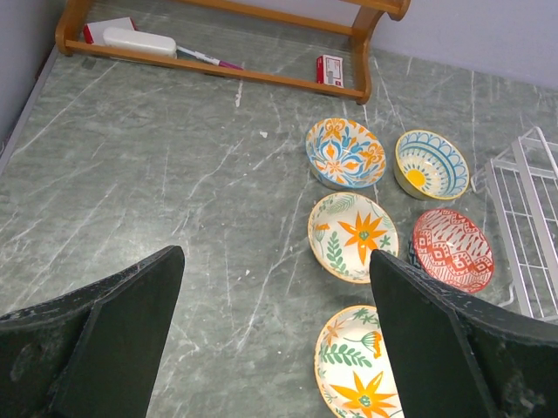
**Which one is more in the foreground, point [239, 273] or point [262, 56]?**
point [239, 273]

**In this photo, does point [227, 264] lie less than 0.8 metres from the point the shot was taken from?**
yes

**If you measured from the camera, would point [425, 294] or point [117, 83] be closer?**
point [425, 294]

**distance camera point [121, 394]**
0.096 metres

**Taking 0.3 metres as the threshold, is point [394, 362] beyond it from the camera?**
no

